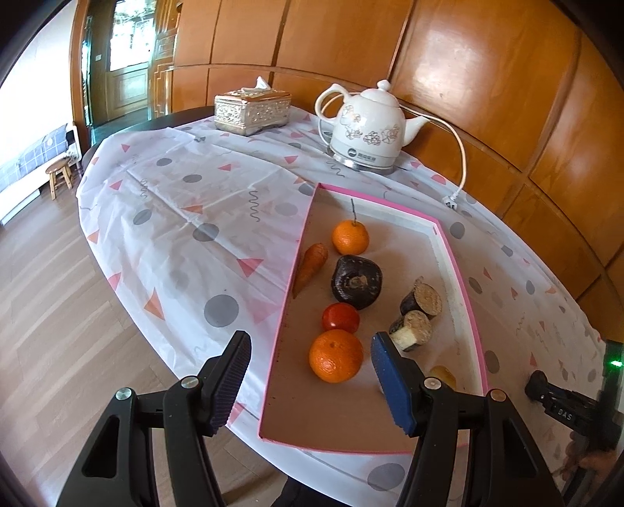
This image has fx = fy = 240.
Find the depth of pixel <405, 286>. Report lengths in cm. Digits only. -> 25.2
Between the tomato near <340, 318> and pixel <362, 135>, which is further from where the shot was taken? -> pixel <362, 135>
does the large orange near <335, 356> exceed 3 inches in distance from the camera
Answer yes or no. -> yes
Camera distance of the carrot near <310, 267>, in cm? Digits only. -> 22.4
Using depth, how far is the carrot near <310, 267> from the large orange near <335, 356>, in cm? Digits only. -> 9.6
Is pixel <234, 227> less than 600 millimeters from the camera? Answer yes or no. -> yes
